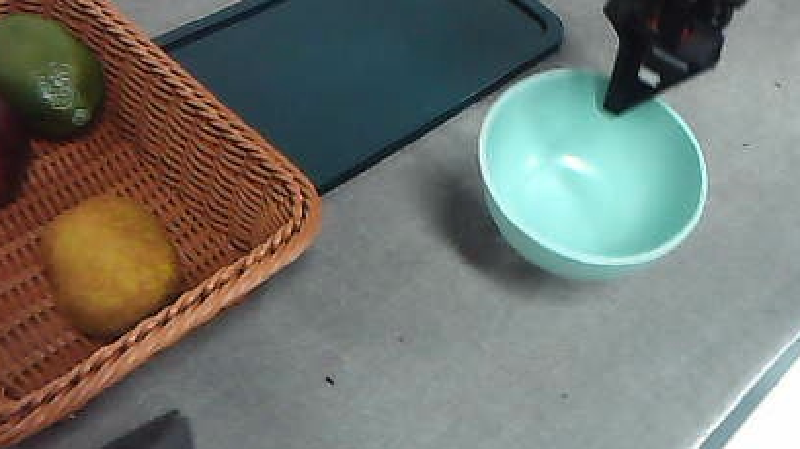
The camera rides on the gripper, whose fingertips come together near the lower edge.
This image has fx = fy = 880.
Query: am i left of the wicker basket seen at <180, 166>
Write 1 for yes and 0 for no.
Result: 0
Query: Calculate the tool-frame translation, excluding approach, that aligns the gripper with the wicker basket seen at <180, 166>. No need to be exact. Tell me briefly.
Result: Move the gripper 0.19 m left and 0.07 m down.
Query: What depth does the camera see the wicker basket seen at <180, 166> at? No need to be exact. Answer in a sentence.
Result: The camera is separated from the wicker basket seen at <180, 166> by 0.49 m.
